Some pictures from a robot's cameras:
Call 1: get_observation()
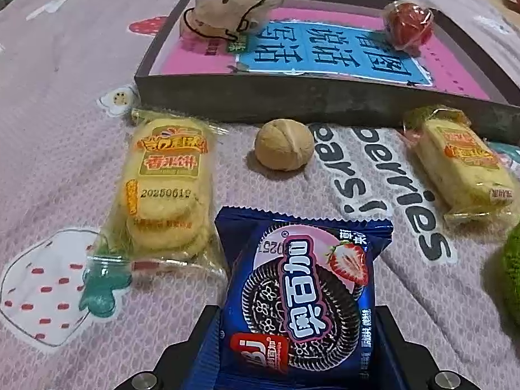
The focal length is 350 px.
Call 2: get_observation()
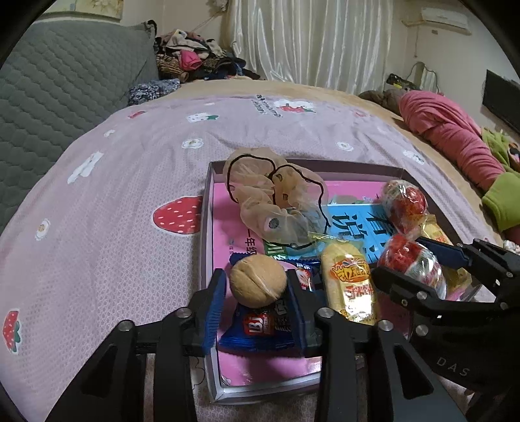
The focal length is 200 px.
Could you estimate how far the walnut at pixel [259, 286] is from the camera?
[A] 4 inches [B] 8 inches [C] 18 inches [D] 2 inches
A
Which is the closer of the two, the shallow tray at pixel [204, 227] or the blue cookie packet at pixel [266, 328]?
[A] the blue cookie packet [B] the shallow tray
A
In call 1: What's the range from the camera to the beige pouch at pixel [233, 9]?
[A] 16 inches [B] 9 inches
B
